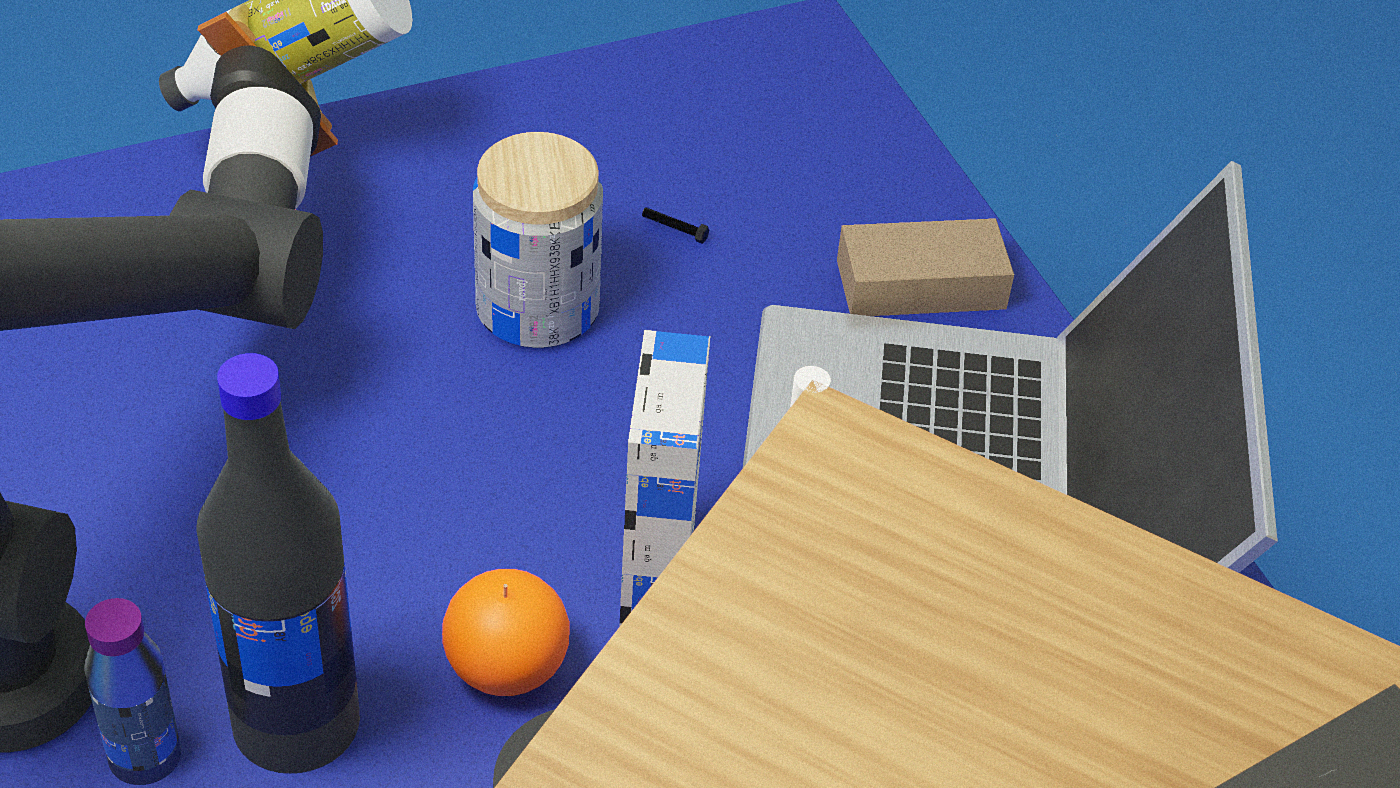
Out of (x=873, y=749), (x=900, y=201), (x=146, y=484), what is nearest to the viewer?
(x=873, y=749)

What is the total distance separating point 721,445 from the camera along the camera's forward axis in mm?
1468

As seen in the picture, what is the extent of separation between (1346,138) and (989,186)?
516 mm

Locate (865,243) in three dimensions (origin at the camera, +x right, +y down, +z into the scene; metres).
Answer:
(0.120, -0.109, 1.561)

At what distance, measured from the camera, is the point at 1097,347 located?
147.6cm

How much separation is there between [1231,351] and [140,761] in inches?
27.15

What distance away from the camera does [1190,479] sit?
1.290m

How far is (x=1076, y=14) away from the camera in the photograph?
10.108ft

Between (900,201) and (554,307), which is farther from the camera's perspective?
(900,201)

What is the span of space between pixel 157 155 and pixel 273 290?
347 millimetres

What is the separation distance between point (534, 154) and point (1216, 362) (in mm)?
473

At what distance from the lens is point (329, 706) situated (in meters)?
1.241

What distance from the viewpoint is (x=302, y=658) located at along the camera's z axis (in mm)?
1194

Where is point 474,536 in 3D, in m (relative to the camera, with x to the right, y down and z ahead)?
(-0.146, 0.093, 1.402)

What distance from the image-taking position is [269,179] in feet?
4.588

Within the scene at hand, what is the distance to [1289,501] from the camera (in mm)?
2469

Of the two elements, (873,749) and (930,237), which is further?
(930,237)

